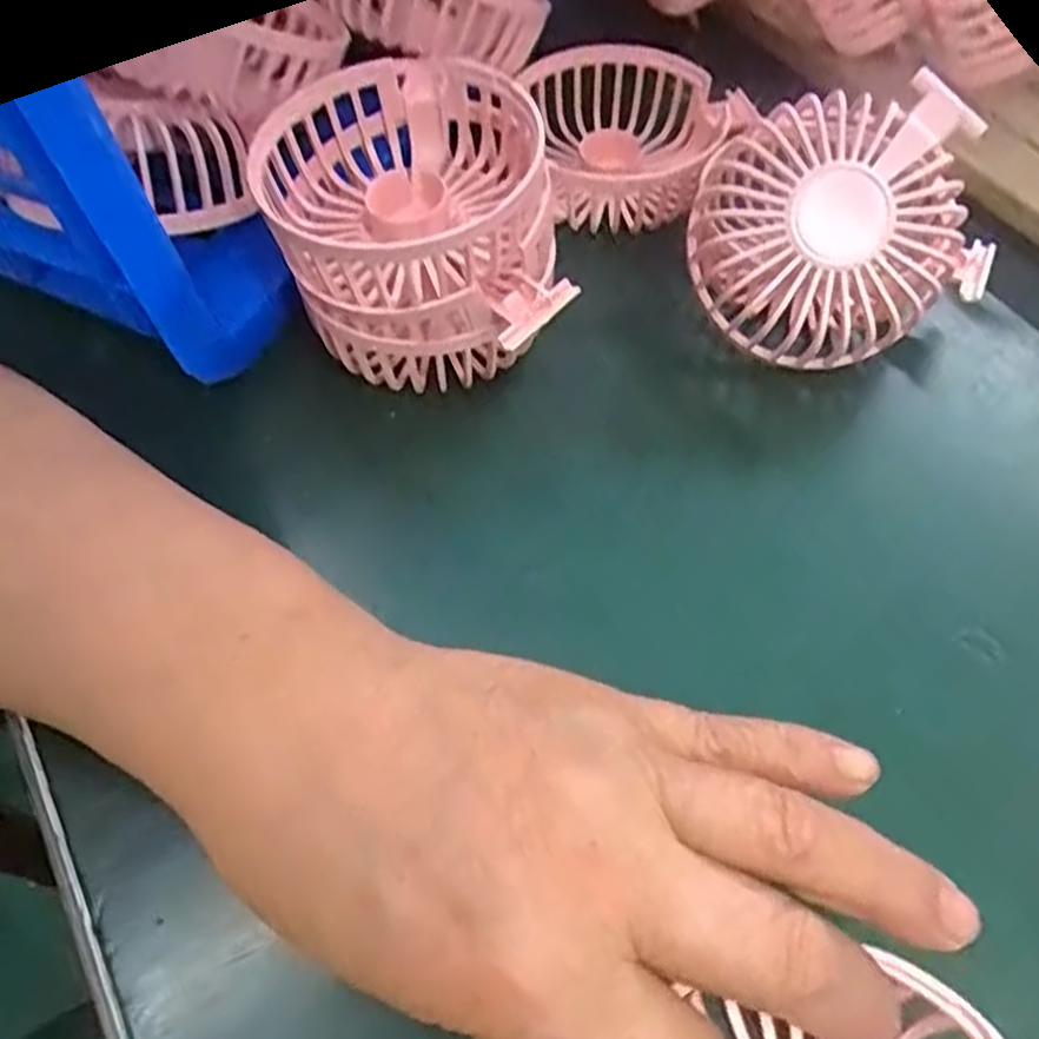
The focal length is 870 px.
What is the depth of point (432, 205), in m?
0.26
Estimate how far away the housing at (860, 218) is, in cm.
29.6
